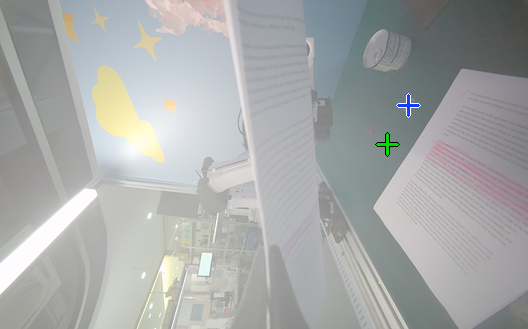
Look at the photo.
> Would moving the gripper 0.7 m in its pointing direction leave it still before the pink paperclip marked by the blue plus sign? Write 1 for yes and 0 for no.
0
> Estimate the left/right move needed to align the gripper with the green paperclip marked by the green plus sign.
0.283 m right.
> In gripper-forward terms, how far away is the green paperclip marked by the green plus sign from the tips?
0.335 m.
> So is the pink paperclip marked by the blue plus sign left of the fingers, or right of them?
Right.
